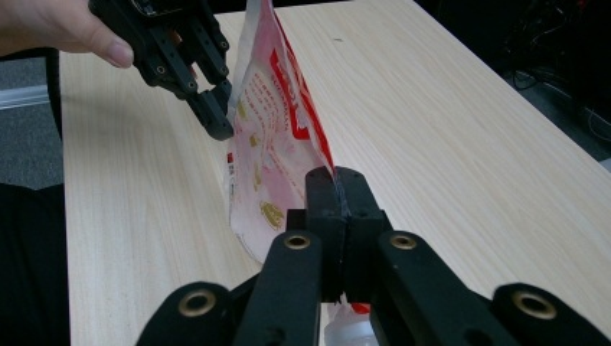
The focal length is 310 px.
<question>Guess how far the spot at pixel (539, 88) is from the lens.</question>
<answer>1.604 m</answer>
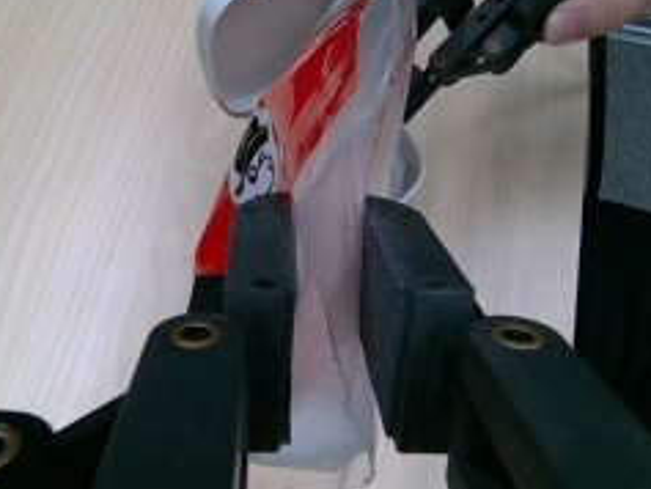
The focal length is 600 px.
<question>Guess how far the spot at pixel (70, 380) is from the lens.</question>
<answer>0.348 m</answer>
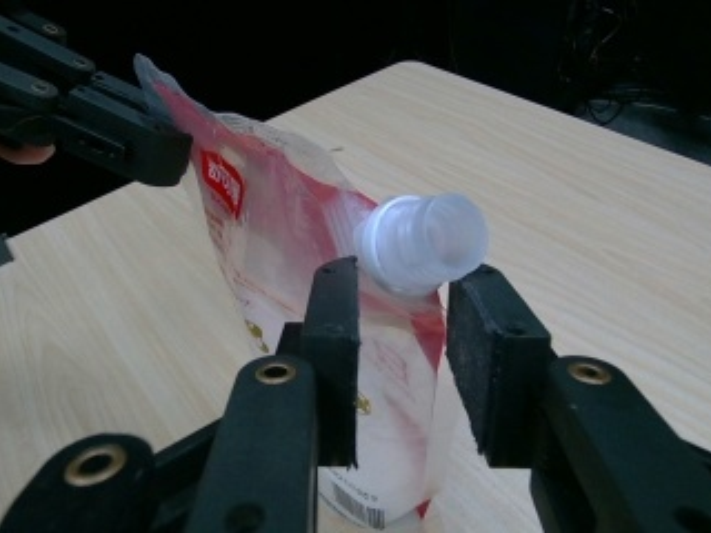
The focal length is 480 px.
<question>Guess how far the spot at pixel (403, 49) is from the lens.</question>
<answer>1.534 m</answer>
